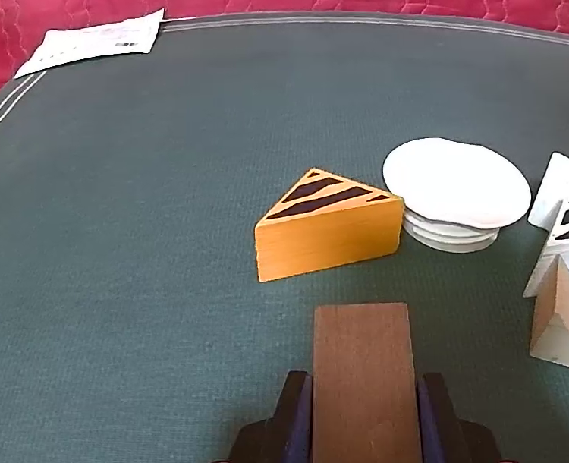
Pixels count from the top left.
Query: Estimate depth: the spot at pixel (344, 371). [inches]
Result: 4.6
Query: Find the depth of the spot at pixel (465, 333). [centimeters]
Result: 15.8
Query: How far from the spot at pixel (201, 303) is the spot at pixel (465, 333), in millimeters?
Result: 100
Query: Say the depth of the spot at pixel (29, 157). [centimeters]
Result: 27.3
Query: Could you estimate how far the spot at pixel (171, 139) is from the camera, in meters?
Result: 0.273
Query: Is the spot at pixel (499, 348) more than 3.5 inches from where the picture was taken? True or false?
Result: True.
